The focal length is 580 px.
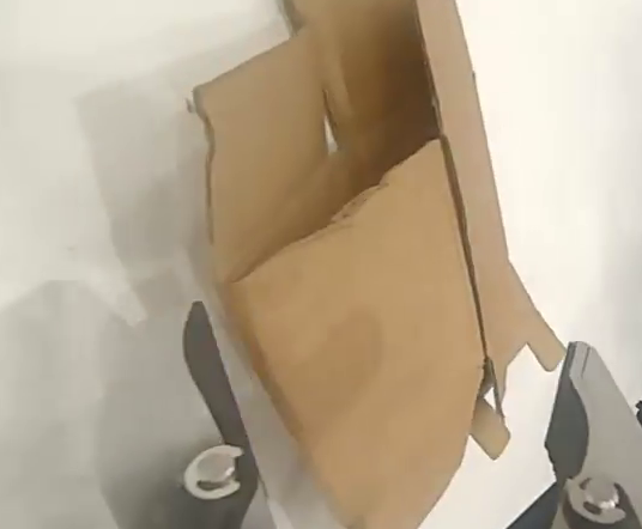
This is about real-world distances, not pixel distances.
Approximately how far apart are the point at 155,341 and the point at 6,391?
1.29 inches

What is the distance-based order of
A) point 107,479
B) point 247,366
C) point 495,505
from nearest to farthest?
point 107,479, point 247,366, point 495,505

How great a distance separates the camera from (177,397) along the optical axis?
14.7 centimetres

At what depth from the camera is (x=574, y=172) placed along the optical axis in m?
0.32

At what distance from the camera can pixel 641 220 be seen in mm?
425

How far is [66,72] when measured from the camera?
0.13 m

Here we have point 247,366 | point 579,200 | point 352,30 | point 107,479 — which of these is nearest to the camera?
point 107,479

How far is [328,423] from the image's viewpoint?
150 mm

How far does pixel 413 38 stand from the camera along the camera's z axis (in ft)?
0.66

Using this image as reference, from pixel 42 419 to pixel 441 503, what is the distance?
17.6 cm

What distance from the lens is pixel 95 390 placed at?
0.13 meters

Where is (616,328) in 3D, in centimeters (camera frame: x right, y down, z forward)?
(21.9, 4.5, 39.9)

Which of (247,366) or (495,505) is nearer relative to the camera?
(247,366)

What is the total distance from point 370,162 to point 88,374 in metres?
0.10

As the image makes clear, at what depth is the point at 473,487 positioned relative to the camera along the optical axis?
10.26 inches

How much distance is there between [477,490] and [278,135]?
19.8cm

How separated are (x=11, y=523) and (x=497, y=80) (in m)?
0.24

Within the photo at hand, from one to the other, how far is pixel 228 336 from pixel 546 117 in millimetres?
216

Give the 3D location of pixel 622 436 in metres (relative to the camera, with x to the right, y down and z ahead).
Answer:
(0.059, 0.033, 0.102)

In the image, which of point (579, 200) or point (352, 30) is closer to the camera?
point (352, 30)

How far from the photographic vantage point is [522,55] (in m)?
0.27

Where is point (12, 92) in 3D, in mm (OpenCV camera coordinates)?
(-58, -32, 124)
